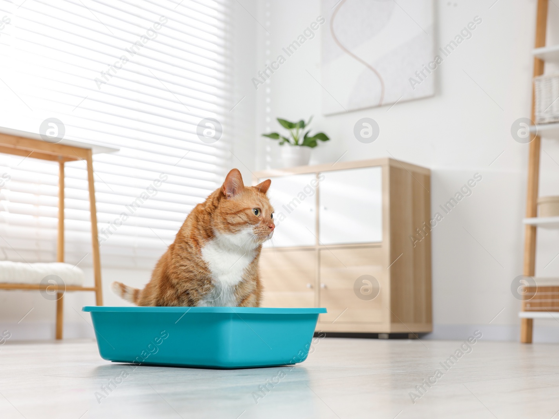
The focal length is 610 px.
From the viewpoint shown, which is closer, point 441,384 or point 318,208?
point 441,384

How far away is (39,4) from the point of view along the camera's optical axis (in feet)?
9.50

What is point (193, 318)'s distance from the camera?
116 centimetres

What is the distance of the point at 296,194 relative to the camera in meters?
3.26

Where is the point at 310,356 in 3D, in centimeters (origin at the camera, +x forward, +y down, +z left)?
(163, 39, -8)

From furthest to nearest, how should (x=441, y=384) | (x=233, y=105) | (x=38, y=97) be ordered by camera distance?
(x=233, y=105) > (x=38, y=97) > (x=441, y=384)

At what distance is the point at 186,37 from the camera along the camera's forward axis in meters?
3.62

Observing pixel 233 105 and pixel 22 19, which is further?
pixel 233 105

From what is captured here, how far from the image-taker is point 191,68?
361 centimetres

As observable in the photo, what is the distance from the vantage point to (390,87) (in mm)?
3345

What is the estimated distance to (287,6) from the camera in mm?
3929

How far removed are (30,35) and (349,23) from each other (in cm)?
173

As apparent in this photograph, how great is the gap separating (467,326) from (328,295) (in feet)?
2.30

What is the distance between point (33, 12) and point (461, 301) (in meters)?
2.49

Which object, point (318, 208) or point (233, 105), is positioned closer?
point (318, 208)

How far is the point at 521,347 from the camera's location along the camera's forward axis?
2276 millimetres

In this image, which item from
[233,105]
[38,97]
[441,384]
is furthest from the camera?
[233,105]

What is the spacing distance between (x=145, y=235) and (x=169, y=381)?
91.6 inches

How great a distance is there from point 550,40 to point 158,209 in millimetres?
2148

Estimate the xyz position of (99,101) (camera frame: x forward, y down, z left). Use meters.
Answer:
(3.09, -0.55, 0.90)

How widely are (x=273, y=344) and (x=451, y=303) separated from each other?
81.7 inches

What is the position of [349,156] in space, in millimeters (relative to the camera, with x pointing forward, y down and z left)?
(3520, -306, -403)

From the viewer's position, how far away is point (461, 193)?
3.09 metres
